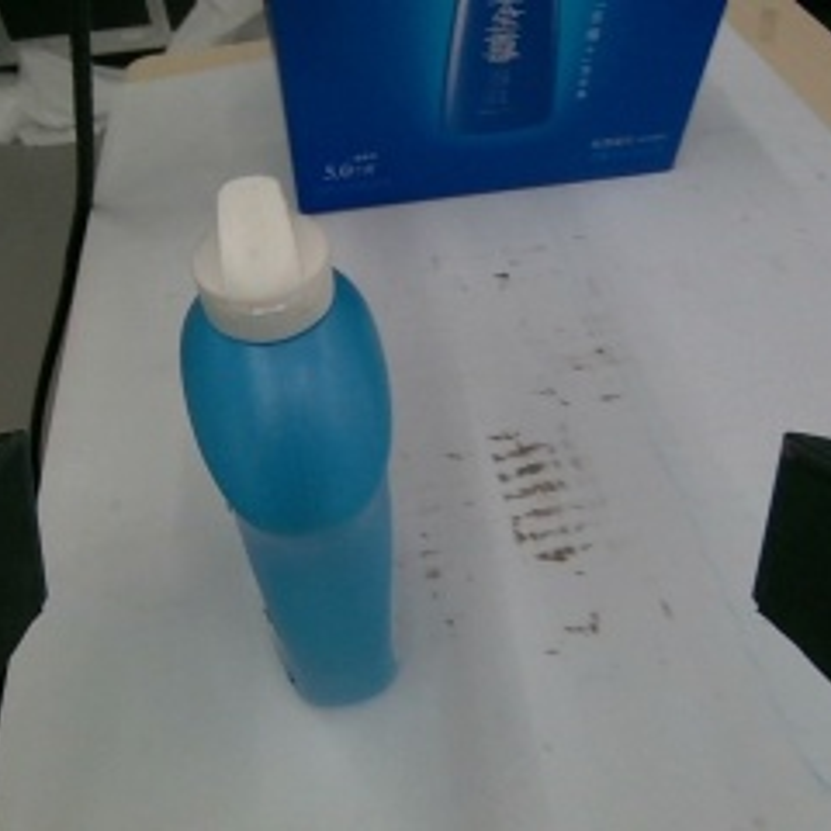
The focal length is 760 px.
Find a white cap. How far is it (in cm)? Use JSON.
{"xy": [264, 275], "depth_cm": 16.6}
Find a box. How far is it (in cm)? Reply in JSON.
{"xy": [455, 95], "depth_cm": 43.3}
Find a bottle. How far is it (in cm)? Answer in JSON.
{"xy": [285, 379], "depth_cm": 17.6}
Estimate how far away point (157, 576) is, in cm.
33.7
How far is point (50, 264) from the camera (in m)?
1.49
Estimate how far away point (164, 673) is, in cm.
30.9
